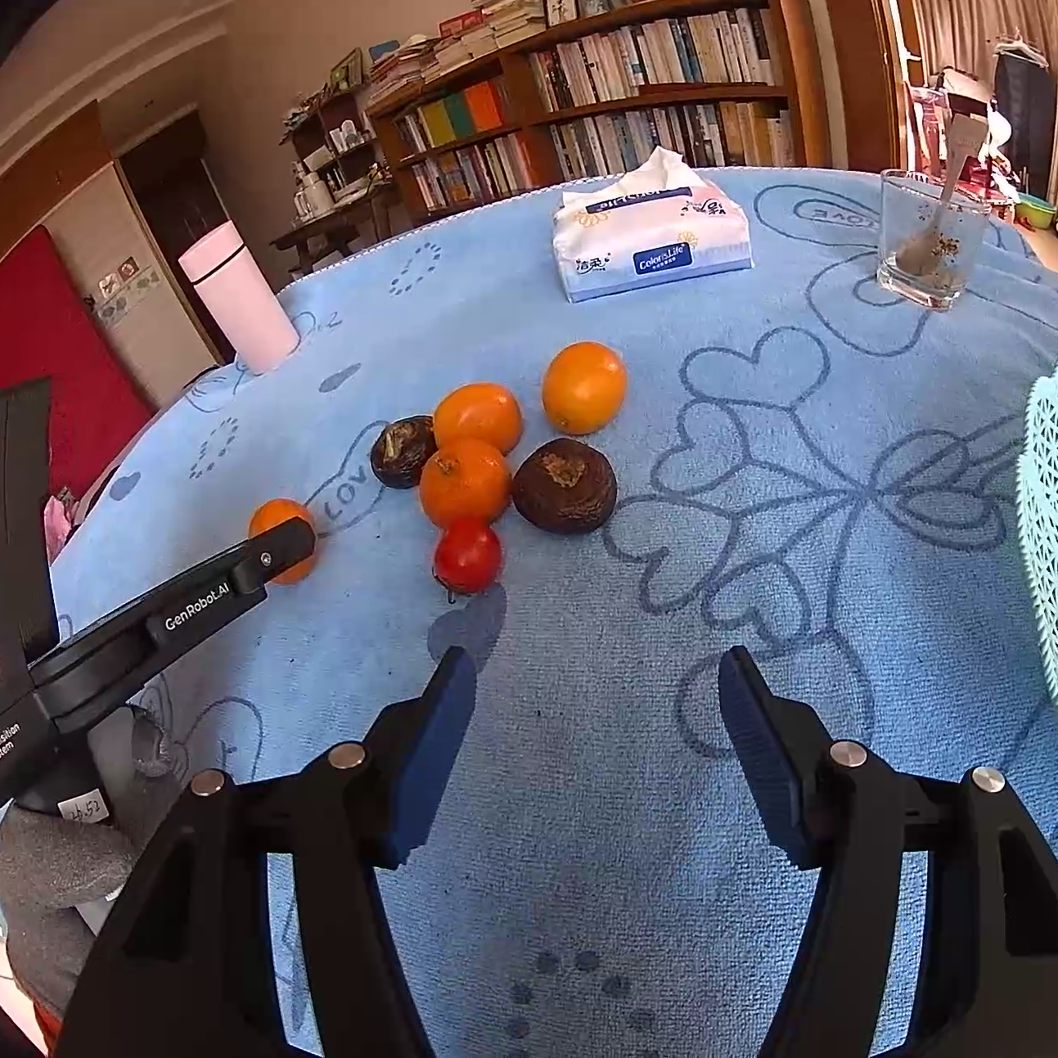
To push the red tomato located at (x=468, y=553) toward the tissue pack, which side of the red tomato located at (x=468, y=553) does my hand go on, right or left, from the camera's view?
left
When the wrist drifts right in the image from above the tissue pack, is it going away from or toward the red tomato located at (x=468, y=553)?
away from
If you ran a tape measure from the lens to each object, which of the tissue pack or the red tomato located at (x=468, y=553) would give the larger reading?
the tissue pack
If held right in front of the wrist camera, which would block more of the view, the red tomato located at (x=468, y=553) or the tissue pack?
the tissue pack
Which would need a smaller patch of clear table to be put down, the red tomato located at (x=468, y=553) or the tissue pack?
the red tomato
Sweeping a ruler's edge bottom-to-top across the picture, which object does it meet first, the red tomato located at (x=468, y=553) or the tissue pack?
the red tomato
